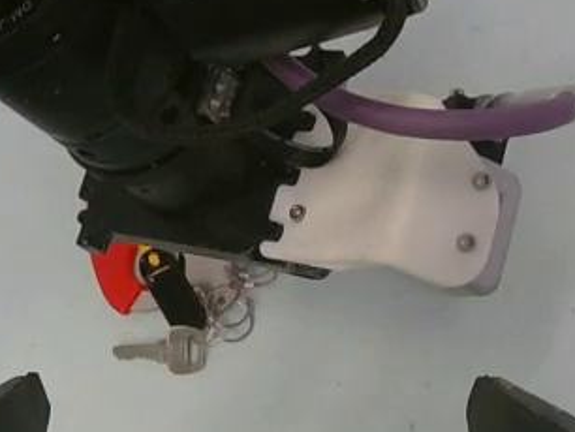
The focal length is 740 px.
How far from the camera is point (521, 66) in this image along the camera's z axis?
1.287 ft

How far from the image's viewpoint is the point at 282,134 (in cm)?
24.5

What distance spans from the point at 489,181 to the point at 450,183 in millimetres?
11

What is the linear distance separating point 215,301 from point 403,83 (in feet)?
0.506

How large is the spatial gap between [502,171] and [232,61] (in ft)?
0.298

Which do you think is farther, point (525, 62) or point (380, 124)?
point (525, 62)

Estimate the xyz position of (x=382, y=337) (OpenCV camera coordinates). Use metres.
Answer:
(0.044, 0.057, 0.344)

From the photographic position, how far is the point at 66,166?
1.465 ft

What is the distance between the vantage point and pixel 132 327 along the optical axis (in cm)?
38.4

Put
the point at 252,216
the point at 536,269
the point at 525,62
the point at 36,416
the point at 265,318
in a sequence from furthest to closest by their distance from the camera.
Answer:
the point at 525,62
the point at 265,318
the point at 536,269
the point at 252,216
the point at 36,416

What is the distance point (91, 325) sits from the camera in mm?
391

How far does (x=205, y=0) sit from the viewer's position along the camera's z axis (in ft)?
0.545

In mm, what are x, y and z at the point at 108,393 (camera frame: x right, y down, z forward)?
(-93, 92, 370)

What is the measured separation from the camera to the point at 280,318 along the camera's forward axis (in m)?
0.363

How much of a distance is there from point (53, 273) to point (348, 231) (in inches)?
9.44

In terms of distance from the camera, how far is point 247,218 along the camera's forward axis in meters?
0.247

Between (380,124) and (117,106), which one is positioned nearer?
(117,106)

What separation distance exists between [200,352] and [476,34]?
0.733ft

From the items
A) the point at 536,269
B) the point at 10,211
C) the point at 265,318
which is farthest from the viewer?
the point at 10,211

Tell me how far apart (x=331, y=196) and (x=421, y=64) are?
0.198 meters

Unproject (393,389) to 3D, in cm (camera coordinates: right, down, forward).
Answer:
(4.8, 8.0, 33.1)

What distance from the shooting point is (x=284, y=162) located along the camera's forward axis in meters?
0.244

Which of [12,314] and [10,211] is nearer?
[12,314]
